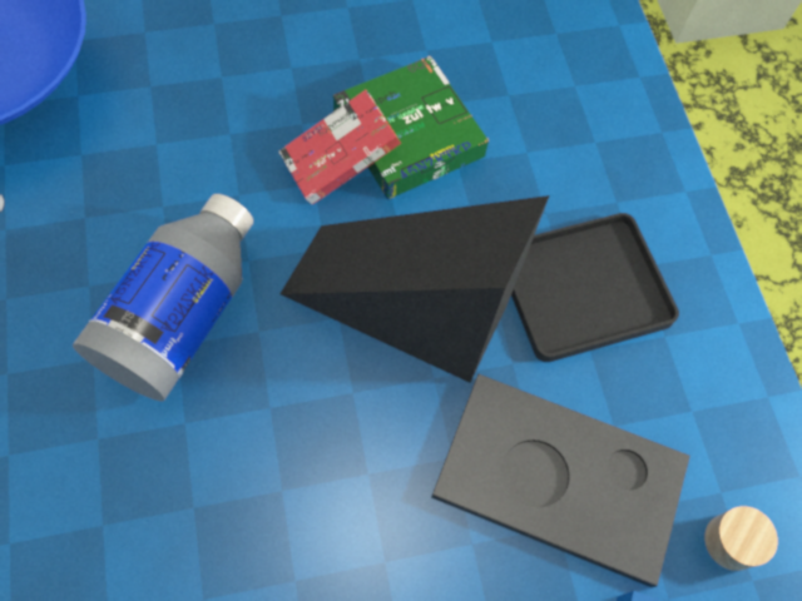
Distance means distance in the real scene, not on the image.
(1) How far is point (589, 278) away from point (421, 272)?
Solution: 0.15 m.
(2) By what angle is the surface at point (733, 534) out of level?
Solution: 0°.
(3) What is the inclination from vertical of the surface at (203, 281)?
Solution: 48°.
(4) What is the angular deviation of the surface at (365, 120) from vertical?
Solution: 67°.
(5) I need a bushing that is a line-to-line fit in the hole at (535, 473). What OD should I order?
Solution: 0.04 m.
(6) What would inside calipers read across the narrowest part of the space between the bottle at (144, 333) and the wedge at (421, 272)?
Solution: 0.03 m.
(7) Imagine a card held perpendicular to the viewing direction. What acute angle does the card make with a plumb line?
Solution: 65°.
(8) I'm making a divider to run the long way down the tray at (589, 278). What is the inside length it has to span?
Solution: 0.09 m.
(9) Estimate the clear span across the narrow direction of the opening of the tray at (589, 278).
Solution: 0.08 m.
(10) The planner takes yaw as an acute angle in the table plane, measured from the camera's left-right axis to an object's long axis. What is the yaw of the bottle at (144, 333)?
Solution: 63°.
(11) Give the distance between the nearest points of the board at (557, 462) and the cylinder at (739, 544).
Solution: 0.02 m.
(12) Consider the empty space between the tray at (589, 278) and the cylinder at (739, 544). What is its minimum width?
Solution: 0.12 m.
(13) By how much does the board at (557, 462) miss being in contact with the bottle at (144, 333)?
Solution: 0.15 m.
